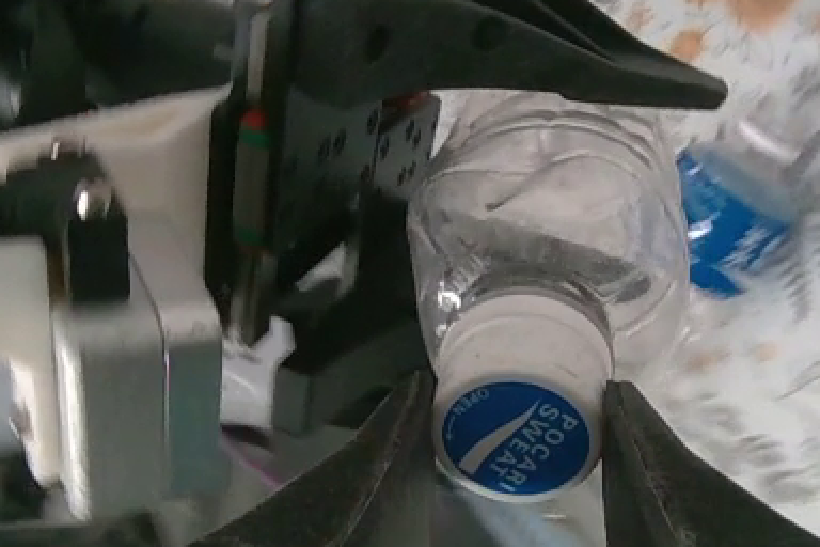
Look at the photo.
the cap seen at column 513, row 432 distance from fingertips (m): 0.036
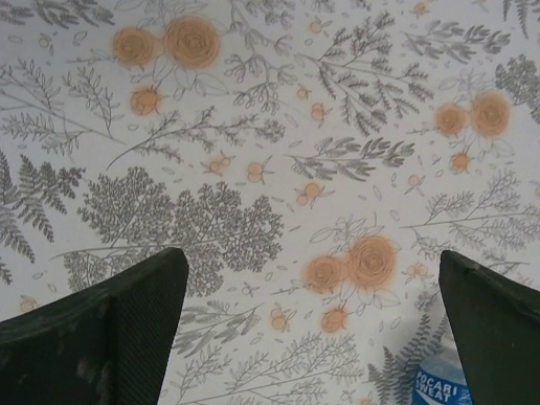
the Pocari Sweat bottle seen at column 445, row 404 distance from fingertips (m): 0.224
